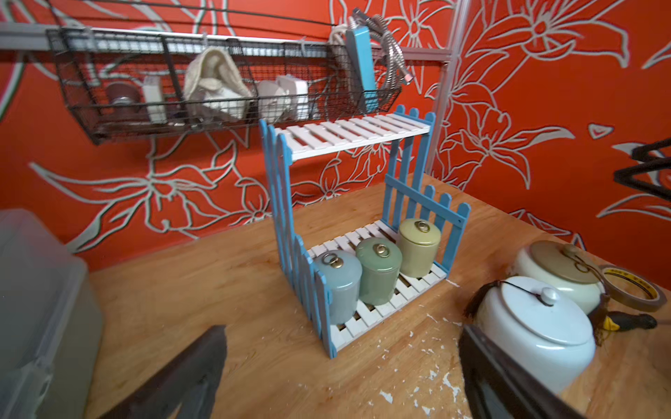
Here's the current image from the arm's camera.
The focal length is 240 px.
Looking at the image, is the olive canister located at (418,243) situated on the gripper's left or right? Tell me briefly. Right, judging by the image.
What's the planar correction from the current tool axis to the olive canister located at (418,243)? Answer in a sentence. It's 5.7 inches right and 6.7 inches down.
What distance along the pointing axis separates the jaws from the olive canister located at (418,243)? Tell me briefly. Approximately 11.4 inches.
